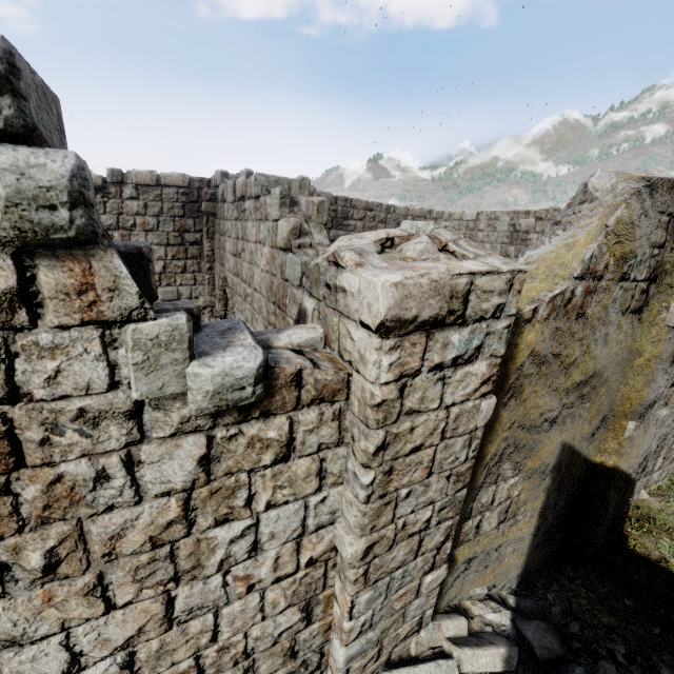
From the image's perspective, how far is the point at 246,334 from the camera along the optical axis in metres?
2.42

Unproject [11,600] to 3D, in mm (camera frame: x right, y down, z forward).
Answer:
(-1913, 1548, 1978)

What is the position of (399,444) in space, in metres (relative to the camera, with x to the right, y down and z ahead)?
(0.49, 0.85, 2.64)

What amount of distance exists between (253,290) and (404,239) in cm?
408

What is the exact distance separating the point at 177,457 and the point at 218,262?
8792mm

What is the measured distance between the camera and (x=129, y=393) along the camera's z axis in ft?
6.29

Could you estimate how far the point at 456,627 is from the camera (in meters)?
4.23

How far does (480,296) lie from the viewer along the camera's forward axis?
96.7 inches

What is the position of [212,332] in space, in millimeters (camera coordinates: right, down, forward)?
(-911, -35, 2461)

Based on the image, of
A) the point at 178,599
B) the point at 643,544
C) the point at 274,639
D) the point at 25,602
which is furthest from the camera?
the point at 643,544

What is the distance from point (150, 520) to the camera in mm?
2213

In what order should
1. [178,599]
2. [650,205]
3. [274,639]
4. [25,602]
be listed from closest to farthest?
[25,602] < [178,599] < [274,639] < [650,205]

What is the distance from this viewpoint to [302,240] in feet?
15.6

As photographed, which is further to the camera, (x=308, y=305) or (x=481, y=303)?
(x=308, y=305)

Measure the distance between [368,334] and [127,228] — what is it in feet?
33.1

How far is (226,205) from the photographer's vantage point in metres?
8.40

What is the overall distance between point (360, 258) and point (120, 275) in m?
1.52

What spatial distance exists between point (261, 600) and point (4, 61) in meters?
3.77

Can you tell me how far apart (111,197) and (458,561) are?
11418 millimetres

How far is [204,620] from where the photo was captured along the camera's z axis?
2.69 metres

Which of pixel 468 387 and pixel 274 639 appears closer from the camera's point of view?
pixel 468 387

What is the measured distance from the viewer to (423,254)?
9.67 ft

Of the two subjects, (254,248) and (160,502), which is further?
(254,248)
